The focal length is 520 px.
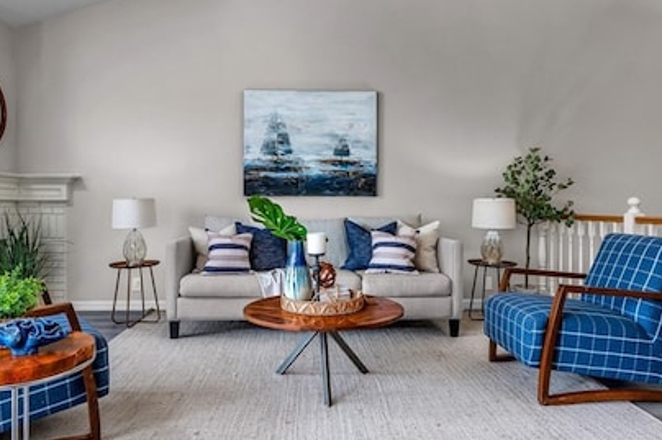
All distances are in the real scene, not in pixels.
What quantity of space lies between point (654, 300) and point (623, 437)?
0.69 metres

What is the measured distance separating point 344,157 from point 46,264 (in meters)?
2.92

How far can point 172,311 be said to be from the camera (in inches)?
149

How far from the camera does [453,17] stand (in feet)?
16.0

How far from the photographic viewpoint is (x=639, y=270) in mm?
2718

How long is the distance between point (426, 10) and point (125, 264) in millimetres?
3539

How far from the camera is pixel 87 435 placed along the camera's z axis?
2.12 m

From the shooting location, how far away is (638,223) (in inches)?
141

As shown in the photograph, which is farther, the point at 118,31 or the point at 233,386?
the point at 118,31

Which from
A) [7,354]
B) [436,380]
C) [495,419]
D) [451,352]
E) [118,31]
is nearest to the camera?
[7,354]

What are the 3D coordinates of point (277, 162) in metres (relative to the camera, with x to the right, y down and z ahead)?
(-0.49, -0.53, 4.78)

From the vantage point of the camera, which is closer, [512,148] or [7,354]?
[7,354]

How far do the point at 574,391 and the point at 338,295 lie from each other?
1.30 m

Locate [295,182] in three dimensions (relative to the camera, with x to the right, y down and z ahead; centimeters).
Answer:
(-33, -35, 479)

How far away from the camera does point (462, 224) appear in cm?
492

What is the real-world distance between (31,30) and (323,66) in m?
2.70

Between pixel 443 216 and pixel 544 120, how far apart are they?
4.36 ft

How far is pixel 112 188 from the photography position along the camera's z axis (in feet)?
15.7

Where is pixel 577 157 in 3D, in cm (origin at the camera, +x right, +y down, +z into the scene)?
(233, -59, 495)

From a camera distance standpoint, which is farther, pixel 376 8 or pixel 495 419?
pixel 376 8

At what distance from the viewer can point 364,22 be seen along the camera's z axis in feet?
15.9

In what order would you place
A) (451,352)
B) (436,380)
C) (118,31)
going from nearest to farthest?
(436,380) < (451,352) < (118,31)

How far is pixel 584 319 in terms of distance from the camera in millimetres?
2555
